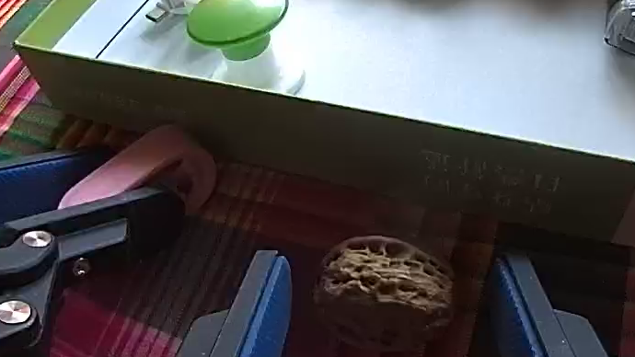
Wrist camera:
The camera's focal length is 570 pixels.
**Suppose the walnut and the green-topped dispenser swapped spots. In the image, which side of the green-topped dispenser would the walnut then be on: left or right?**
left

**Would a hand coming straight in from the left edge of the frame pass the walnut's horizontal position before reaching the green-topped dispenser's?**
no

